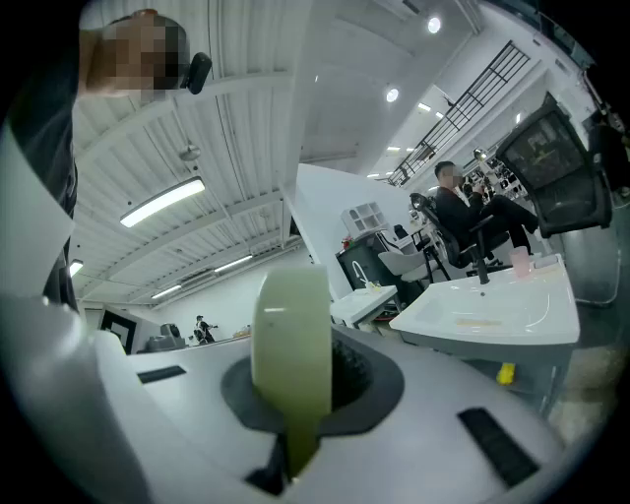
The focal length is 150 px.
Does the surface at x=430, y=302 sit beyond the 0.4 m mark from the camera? Yep.
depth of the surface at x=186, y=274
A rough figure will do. Approximately 333 cm.
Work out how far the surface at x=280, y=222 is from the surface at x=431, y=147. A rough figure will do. Approximately 636 cm.
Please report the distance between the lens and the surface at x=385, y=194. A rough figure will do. Approximately 396 cm.
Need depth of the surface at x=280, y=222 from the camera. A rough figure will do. Approximately 366 cm.
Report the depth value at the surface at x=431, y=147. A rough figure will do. Approximately 421 cm.
